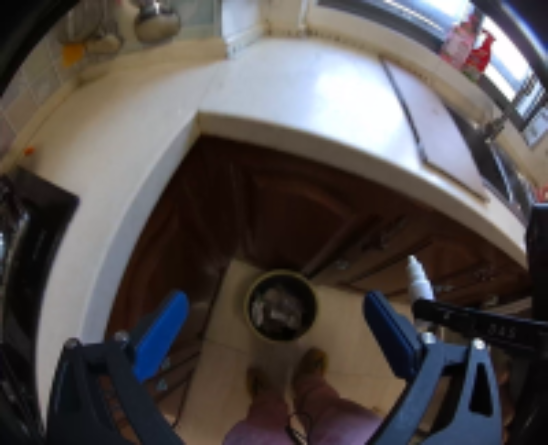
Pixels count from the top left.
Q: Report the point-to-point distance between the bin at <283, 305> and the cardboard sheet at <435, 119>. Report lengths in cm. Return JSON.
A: {"value_cm": 73.5}
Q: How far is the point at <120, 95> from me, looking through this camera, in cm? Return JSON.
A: {"value_cm": 23.4}
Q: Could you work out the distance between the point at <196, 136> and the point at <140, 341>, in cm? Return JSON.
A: {"value_cm": 24.1}
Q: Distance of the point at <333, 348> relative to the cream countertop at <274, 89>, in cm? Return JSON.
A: {"value_cm": 93.0}
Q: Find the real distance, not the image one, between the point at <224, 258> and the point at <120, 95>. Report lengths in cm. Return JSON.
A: {"value_cm": 59.5}
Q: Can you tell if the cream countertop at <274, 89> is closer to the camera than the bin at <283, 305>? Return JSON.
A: {"value": true}
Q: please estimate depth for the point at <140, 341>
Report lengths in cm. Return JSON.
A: {"value_cm": 6.3}
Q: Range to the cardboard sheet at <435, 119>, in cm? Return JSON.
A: {"value_cm": 26.7}
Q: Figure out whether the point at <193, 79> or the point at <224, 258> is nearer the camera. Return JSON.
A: {"value": "point at <193, 79>"}
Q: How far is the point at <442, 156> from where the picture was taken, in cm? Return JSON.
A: {"value_cm": 21.8}
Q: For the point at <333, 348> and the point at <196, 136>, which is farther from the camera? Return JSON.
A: {"value": "point at <333, 348>"}
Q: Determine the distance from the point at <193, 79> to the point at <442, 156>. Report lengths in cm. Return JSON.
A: {"value_cm": 39.3}
